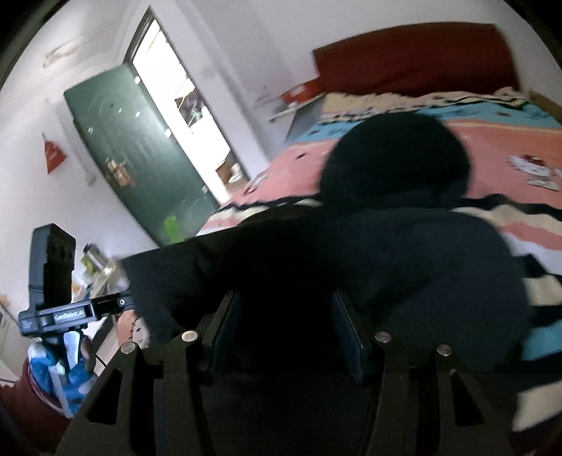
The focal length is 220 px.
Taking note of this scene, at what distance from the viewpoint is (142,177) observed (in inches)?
60.24

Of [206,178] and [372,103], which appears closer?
[372,103]

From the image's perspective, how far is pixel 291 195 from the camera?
0.595 metres

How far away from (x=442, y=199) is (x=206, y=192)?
2.186m

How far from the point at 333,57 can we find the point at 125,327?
181.5cm

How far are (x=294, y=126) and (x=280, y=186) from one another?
3.089 feet

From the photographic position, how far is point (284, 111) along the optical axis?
49.01 inches

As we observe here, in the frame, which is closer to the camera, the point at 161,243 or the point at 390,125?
the point at 390,125

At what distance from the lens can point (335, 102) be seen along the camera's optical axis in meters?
1.250

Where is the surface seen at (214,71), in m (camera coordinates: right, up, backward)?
(-0.451, 1.054, -0.991)

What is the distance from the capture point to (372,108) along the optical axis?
41.64 inches

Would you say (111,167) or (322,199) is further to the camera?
(111,167)

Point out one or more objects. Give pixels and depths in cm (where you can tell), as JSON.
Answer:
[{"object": "garment", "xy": [386, 253]}, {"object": "bright doorway", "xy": [183, 98], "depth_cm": 223.5}, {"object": "green door", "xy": [133, 158], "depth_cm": 142.6}]

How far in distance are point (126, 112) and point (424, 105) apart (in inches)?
88.41

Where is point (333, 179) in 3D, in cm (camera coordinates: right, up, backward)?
(9.0, 11.5, -39.8)

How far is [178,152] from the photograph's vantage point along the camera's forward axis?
182.7cm

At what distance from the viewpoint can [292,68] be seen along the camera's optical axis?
1.397m

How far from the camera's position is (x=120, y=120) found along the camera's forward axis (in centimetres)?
124.4
